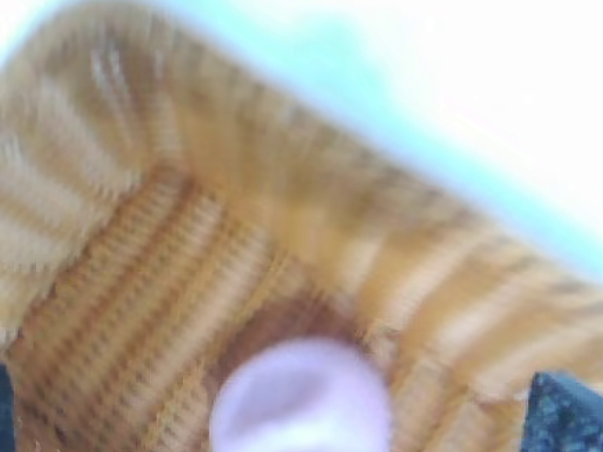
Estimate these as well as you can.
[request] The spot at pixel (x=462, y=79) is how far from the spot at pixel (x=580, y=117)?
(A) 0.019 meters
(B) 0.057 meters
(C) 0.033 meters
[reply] B
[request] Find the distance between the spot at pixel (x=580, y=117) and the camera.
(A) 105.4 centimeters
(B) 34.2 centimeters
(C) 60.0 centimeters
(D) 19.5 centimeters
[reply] B
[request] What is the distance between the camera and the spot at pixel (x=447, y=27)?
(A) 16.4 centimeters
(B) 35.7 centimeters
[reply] B
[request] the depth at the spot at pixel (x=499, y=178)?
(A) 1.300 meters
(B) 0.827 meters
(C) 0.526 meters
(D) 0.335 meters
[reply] D
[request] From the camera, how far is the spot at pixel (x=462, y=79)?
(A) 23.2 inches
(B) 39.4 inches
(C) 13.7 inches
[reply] C
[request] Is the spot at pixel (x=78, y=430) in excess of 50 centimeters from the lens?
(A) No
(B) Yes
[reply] A
